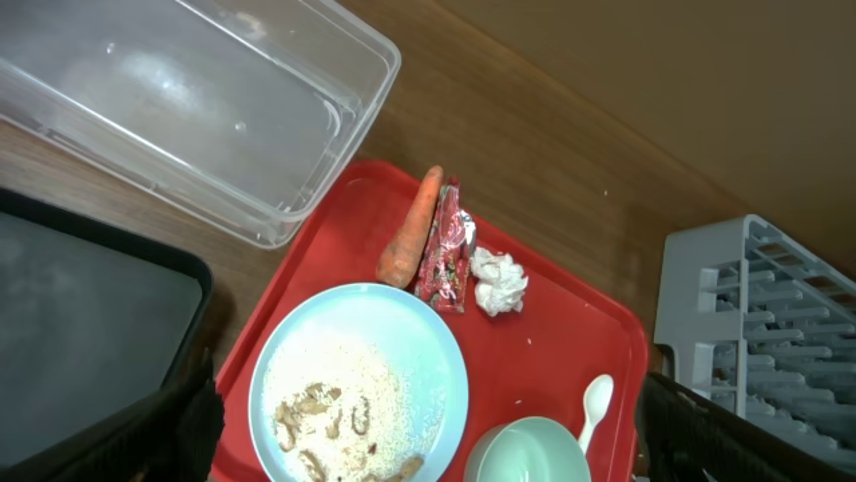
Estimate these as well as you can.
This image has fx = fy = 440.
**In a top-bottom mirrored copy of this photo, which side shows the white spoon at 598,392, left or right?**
right

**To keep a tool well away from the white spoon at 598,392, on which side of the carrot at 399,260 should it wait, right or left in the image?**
left

